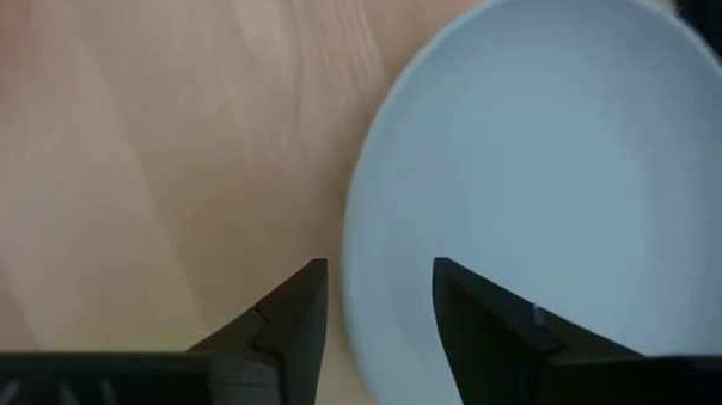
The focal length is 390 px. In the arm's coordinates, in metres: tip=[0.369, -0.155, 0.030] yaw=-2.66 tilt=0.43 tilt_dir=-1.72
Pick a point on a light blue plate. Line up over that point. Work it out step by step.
Light blue plate: at (531, 169)
Where the gripper would land: (360, 261)
Offset right in the picture ≈ 0.066 m
Offset up in the picture ≈ 0.032 m
Picture right, in the arm's axes = (cos(yaw), sin(yaw)) = (cos(-2.66), sin(-2.66)) = (-0.886, -0.463)
Picture up, in the arm's axes = (-sin(yaw), cos(yaw)) = (0.463, -0.886)
Move = offset right * picture right + offset up * picture up = 0.066 * (-0.886, -0.463) + 0.032 * (0.463, -0.886) = (-0.044, -0.059) m
Target = tip + move = (0.369, -0.155) + (-0.044, -0.059) = (0.325, -0.214) m
Distance to move = sqrt((-0.044)^2 + (-0.059)^2) = 0.074 m
Already lined up (within 0.02 m)? 0.074 >= 0.02, so no
